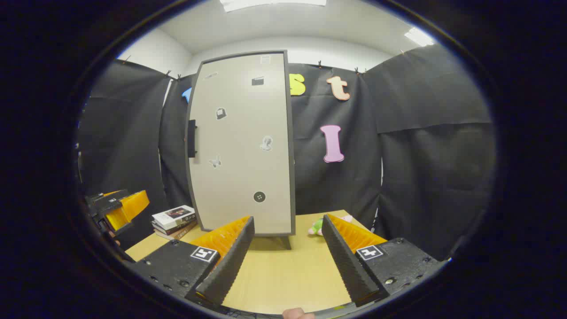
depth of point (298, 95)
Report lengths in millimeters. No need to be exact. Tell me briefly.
Seen from the camera, point (298, 95) lies at a depth of 1051 millimetres.
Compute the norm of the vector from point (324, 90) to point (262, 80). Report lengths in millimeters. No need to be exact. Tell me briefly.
The estimated distance from point (262, 80) to point (324, 90) is 826 millimetres.
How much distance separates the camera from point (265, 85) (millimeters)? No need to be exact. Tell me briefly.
Along the camera's viewing axis, point (265, 85) is 453 millimetres out.
